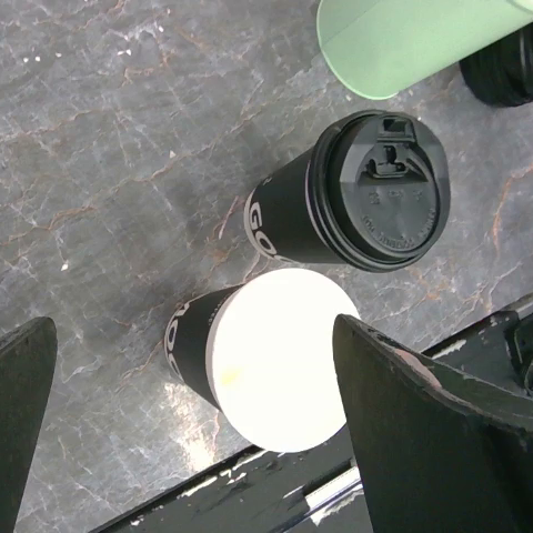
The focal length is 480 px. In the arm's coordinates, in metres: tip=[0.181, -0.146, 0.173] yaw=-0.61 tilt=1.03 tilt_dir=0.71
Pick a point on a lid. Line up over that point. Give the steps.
Lid: pixel (389, 191)
Where the gripper would land: (95, 322)
Offset right in the picture ≈ 0.133 m
Offset up in the picture ≈ 0.068 m
Picture right, in the arm's axes = (cos(yaw), sin(yaw)) = (cos(-0.61), sin(-0.61)) = (0.820, -0.573)
Picture up, in the arm's axes = (-sin(yaw), cos(yaw)) = (0.573, 0.820)
Move = offset right × picture right + offset up × picture up = 0.133 × (0.820, -0.573) + 0.068 × (0.573, 0.820) = (0.148, -0.020) m
Target = tip + move = (0.181, -0.146) + (0.148, -0.020) = (0.329, -0.166) m
Distance to move = √(0.148² + (-0.020)²) = 0.149 m
Lined up already (within 0.02 m)? 0.149 ≥ 0.02, so no
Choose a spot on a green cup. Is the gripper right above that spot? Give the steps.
Green cup: pixel (392, 41)
Where the gripper would land: (95, 322)
Offset right in the picture ≈ 0.197 m
Offset up in the picture ≈ 0.197 m
Picture right, in the arm's axes = (cos(yaw), sin(yaw)) = (cos(-0.61), sin(-0.61)) = (0.820, -0.573)
Picture up, in the arm's axes = (-sin(yaw), cos(yaw)) = (0.573, 0.820)
Move = offset right × picture right + offset up × picture up = 0.197 × (0.820, -0.573) + 0.197 × (0.573, 0.820) = (0.274, 0.049) m
Target = tip + move = (0.181, -0.146) + (0.274, 0.049) = (0.455, -0.097) m
Distance to move = √(0.274² + 0.049²) = 0.278 m
Lined up (within 0.02 m)? 0.278 ≥ 0.02, so no
